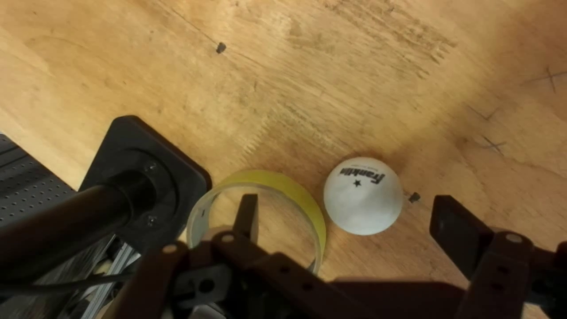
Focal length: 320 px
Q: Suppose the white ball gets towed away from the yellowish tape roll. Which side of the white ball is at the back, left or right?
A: left
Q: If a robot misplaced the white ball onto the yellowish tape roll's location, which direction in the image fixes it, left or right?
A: right
